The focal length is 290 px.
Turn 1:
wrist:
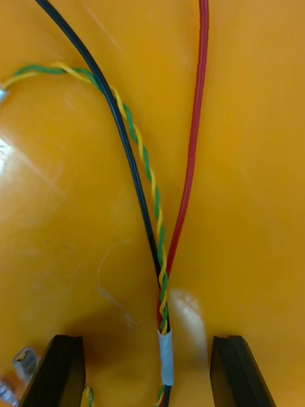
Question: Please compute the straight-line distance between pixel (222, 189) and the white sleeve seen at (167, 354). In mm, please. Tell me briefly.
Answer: It comes to 60 mm.

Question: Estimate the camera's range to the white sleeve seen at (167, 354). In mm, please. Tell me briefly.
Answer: The camera is 98 mm from the white sleeve seen at (167, 354).

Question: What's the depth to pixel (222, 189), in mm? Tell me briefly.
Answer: Looks like 81 mm.

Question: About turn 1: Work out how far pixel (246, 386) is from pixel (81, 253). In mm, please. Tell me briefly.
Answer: 62 mm or so.

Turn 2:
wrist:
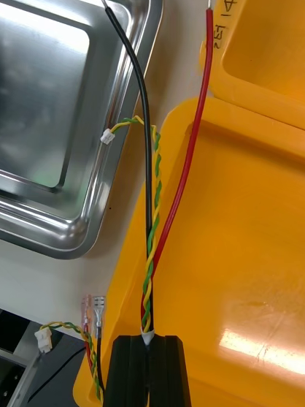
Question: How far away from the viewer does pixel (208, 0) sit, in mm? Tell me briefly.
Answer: That's 225 mm.

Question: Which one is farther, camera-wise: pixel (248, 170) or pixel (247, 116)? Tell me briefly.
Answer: Pixel (248, 170) is deeper.

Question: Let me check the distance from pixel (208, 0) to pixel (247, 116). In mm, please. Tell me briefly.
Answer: About 113 mm apart.

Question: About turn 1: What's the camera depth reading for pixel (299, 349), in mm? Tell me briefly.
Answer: I'd estimate 103 mm.

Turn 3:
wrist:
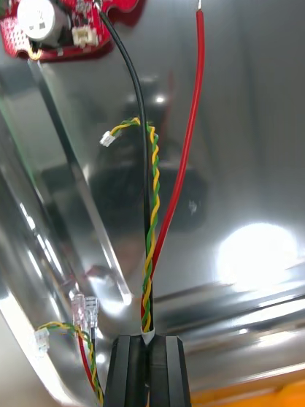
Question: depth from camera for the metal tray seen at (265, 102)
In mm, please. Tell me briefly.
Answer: The depth is 142 mm.

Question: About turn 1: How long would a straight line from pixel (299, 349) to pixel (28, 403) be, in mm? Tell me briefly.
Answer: Just about 90 mm.

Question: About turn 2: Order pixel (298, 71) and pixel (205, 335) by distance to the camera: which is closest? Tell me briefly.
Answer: Pixel (298, 71) is closer to the camera.

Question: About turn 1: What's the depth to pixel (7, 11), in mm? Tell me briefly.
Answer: Approximately 65 mm.

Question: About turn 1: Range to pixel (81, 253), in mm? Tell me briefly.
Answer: 89 mm or so.

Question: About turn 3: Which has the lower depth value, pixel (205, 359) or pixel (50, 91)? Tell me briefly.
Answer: Pixel (50, 91) is closer.

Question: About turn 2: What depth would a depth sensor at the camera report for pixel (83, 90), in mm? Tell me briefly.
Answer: Pixel (83, 90) sits about 255 mm away.

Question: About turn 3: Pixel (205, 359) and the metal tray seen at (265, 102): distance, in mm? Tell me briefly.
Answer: About 147 mm apart.

